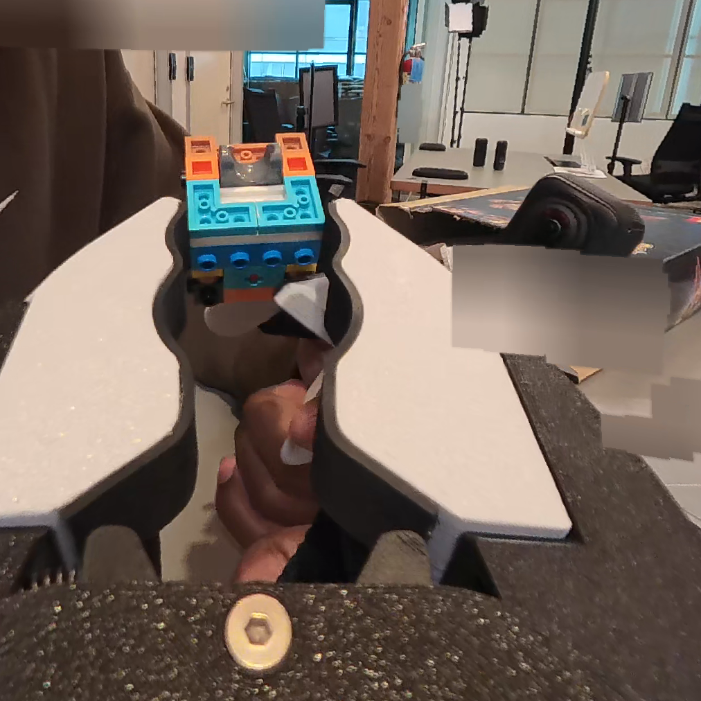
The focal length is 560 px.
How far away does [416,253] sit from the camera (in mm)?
110

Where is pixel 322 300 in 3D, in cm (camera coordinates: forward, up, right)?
(14.0, 1.4, -0.8)

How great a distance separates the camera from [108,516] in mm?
68

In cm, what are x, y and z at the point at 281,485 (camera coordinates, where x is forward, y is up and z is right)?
(22.1, -4.7, -2.8)

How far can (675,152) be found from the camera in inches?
155.72

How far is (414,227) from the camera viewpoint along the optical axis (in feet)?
2.132

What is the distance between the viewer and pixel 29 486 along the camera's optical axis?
64 mm

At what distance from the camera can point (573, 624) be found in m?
0.065

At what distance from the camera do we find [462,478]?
75 millimetres

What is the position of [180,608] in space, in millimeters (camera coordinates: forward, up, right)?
(55, -23, -16)

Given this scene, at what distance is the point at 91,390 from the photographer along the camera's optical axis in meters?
0.075

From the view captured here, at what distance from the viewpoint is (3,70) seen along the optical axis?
246 millimetres
